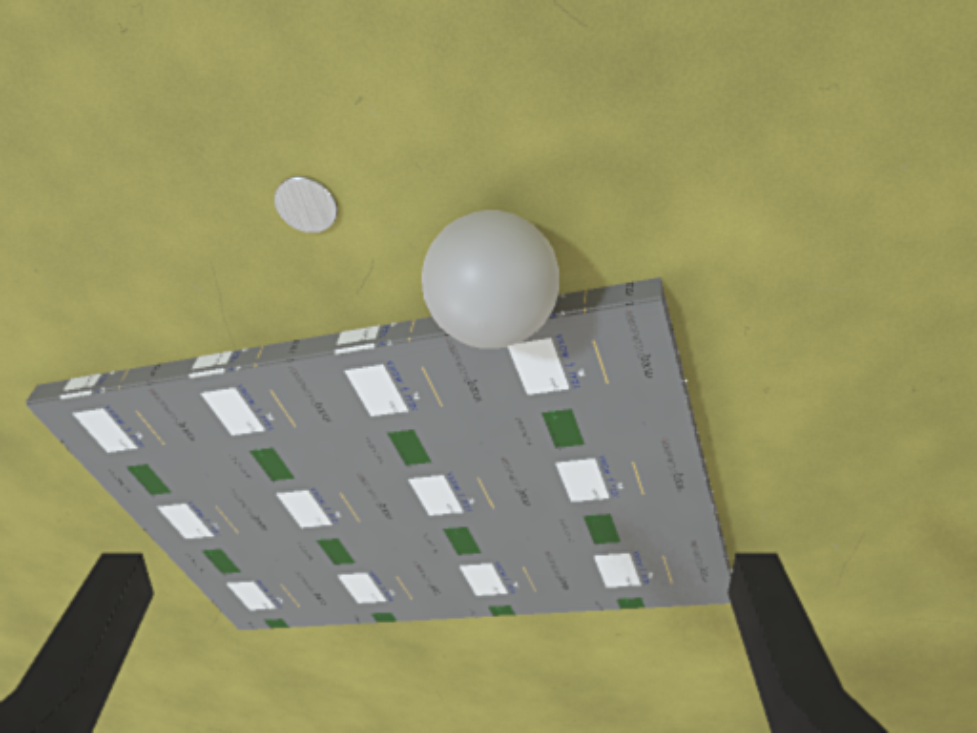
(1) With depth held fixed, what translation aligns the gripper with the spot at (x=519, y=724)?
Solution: Jog 0.027 m right and 0.318 m down.
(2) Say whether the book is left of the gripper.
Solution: Yes.
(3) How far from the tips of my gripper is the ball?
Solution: About 0.093 m from the ball.
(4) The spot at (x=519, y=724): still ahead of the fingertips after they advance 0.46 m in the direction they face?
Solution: No.
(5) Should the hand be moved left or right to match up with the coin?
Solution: Hmm, left.
